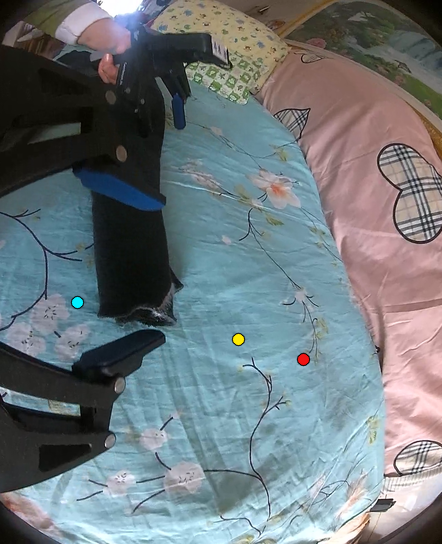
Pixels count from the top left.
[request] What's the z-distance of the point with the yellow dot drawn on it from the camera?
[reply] 16.7cm
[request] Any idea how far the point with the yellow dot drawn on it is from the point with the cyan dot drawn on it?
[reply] 12.5cm
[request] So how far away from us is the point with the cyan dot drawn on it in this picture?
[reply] 11.1cm
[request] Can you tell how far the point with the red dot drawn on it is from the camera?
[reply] 19.4cm
